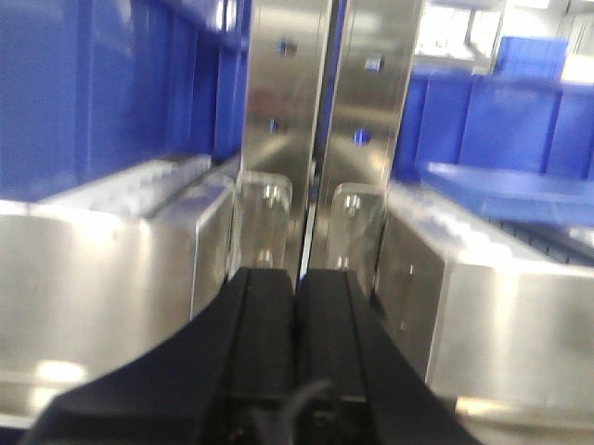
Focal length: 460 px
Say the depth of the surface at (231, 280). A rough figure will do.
Approx. 11cm.
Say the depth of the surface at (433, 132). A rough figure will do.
Approx. 74cm.
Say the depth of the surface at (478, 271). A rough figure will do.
Approx. 21cm.
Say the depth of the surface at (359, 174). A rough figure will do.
Approx. 33cm.
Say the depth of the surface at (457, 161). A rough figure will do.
Approx. 74cm.
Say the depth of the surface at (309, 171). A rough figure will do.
Approx. 33cm.
